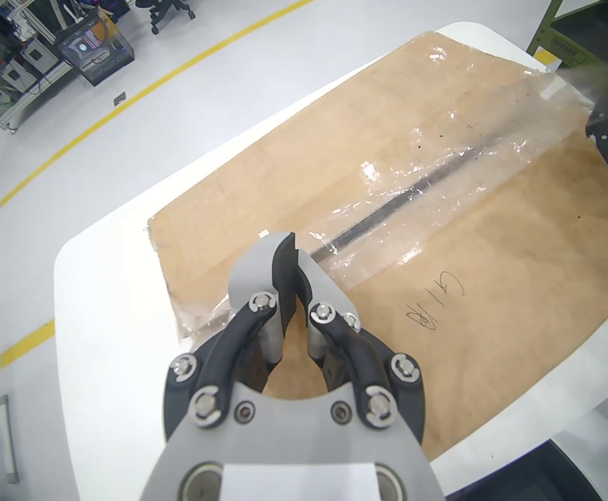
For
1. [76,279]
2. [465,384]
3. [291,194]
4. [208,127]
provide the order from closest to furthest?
1. [465,384]
2. [291,194]
3. [76,279]
4. [208,127]

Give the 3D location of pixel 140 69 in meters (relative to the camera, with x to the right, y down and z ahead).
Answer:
(-1.318, -1.556, 1.790)

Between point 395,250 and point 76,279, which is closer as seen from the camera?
point 395,250

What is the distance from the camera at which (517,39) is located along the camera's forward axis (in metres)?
1.111

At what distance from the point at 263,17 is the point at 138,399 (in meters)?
2.438

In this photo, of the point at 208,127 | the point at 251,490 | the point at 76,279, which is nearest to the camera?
the point at 251,490

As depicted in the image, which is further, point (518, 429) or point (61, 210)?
point (61, 210)

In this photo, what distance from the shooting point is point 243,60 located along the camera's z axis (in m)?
1.515

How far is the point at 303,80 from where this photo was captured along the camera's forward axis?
1333mm

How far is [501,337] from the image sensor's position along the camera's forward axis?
4.48 inches

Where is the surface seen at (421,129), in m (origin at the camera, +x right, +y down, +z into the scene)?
(0.092, -0.092, 0.163)

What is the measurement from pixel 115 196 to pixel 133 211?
125.0 cm

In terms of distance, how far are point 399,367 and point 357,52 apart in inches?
70.87

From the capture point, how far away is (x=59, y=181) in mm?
1547

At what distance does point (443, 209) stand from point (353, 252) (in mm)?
62

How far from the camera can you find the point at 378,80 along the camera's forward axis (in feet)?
0.622

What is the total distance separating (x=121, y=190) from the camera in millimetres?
1361

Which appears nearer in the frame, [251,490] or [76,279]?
[251,490]

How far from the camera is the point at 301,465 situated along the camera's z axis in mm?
55

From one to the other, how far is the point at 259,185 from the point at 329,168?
0.190ft

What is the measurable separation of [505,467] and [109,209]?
1.834 m

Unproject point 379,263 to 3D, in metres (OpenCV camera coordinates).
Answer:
(0.052, 0.006, 0.141)

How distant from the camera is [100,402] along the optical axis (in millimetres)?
334
